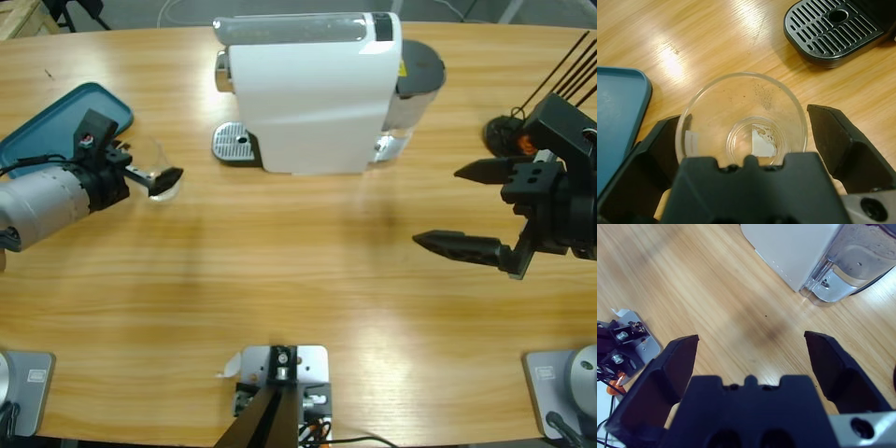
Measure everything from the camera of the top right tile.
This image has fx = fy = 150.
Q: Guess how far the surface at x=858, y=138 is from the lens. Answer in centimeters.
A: 6.9 centimeters
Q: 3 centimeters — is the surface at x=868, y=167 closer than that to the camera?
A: no
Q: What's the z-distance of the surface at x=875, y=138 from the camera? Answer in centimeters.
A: 13.8 centimeters
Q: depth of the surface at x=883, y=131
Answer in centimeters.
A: 13.9 centimeters
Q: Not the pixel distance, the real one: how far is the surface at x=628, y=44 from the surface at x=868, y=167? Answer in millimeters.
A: 331 millimeters
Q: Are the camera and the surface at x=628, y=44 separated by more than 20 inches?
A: no
